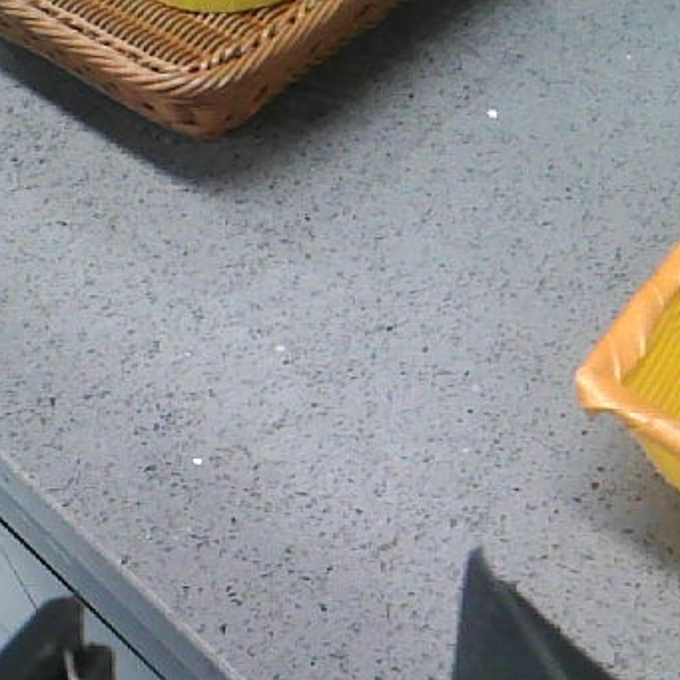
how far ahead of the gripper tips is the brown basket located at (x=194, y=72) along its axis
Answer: 33.2 cm.
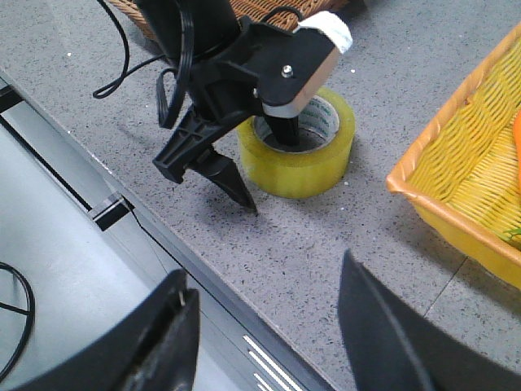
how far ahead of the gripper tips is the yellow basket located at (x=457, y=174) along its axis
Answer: 23.9 cm.
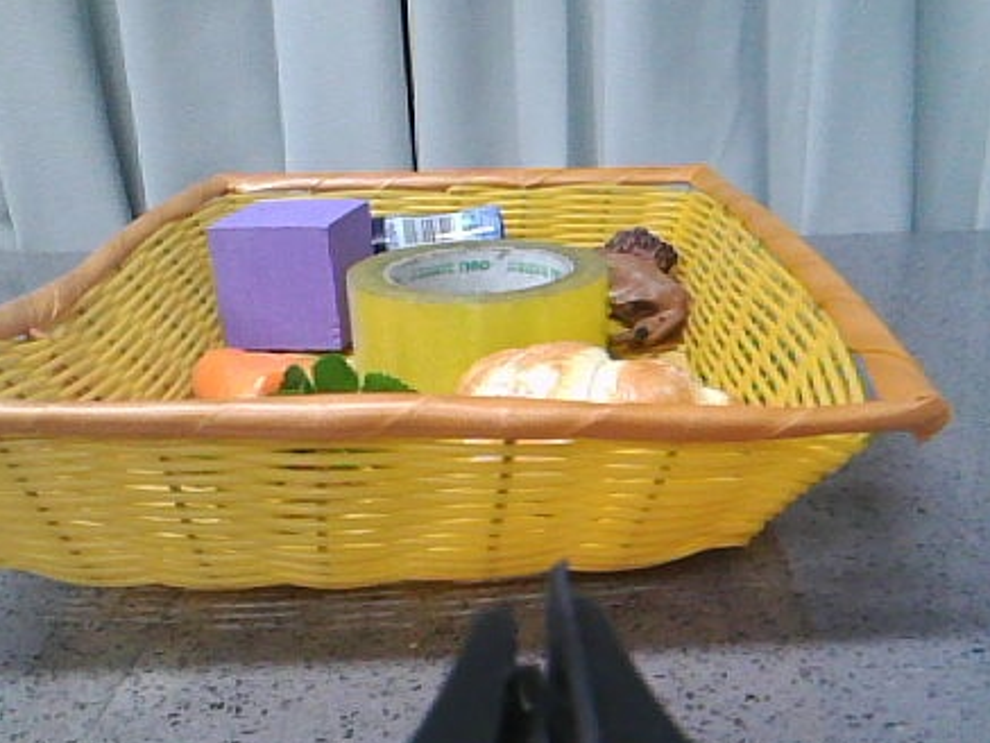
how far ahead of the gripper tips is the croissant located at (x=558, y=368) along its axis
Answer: 21.3 cm.
